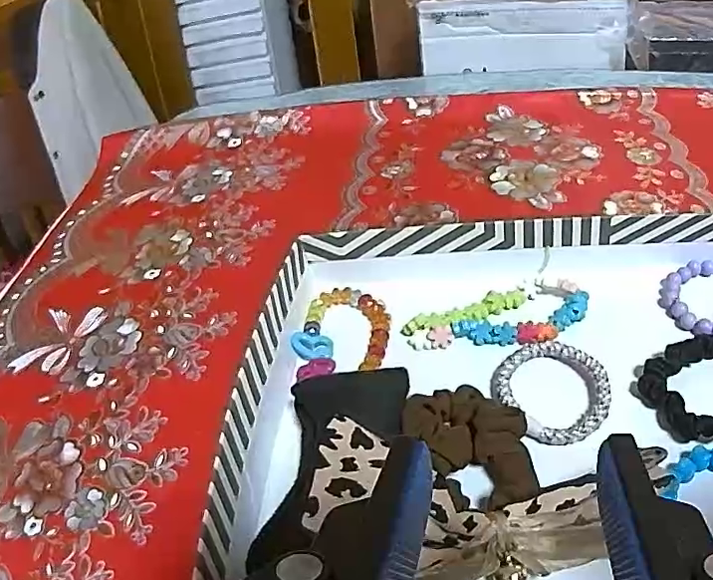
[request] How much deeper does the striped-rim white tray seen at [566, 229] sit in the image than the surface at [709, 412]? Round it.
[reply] 8 centimetres
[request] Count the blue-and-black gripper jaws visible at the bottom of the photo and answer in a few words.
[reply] Two gripper jaws
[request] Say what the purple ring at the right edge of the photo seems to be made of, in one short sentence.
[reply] It seems to be made of round plastic beads.
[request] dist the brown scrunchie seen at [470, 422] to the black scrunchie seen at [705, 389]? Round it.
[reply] 12 centimetres
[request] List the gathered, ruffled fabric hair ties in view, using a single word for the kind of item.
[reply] Scrunchies
